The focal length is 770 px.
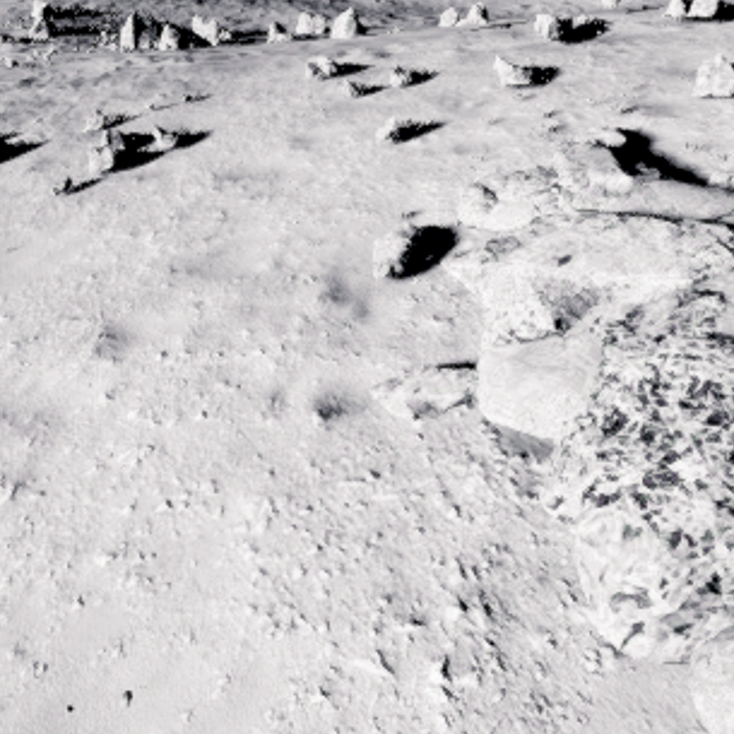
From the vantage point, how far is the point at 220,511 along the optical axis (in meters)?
4.81

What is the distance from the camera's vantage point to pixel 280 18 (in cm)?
4590

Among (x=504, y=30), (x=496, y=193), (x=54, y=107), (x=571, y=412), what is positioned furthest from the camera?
(x=54, y=107)

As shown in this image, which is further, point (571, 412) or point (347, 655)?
point (571, 412)

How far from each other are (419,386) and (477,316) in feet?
3.25

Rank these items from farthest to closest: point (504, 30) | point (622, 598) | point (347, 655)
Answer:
point (504, 30) → point (347, 655) → point (622, 598)

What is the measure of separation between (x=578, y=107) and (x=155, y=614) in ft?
22.8

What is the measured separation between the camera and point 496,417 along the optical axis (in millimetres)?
4590

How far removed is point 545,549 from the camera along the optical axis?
4119 mm

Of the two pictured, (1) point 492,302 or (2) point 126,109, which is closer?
(1) point 492,302

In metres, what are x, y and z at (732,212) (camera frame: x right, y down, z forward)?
(2.64, -1.13, 5.49)

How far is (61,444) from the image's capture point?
220 inches

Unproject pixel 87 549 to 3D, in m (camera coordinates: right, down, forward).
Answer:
(-1.67, 1.05, 4.80)

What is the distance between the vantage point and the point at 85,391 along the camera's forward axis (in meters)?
5.99

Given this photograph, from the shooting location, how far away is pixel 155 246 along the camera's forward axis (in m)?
7.87

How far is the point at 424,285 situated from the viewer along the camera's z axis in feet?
20.3

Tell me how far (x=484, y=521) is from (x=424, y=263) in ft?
8.95

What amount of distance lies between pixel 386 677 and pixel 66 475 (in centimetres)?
269

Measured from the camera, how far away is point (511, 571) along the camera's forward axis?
13.4ft

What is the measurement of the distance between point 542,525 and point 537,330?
4.30 feet

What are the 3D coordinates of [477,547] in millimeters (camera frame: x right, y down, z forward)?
(576, 907, 4218)

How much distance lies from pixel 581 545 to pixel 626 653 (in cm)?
49
